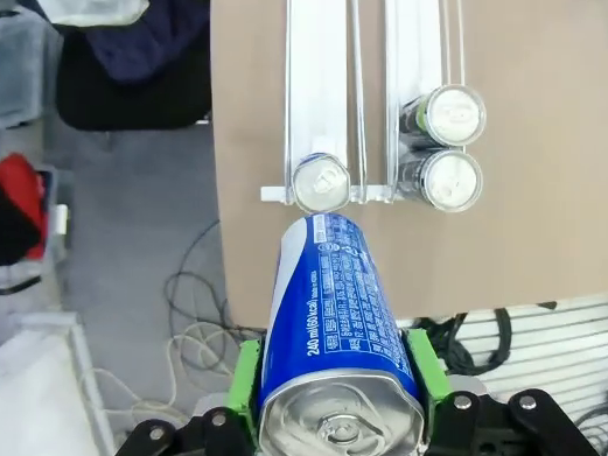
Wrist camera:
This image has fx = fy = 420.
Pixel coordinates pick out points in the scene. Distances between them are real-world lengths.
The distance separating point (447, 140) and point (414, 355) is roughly 265 millimeters.
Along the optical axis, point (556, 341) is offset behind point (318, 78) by 199 millimeters.
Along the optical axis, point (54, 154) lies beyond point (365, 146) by 924 millimeters.
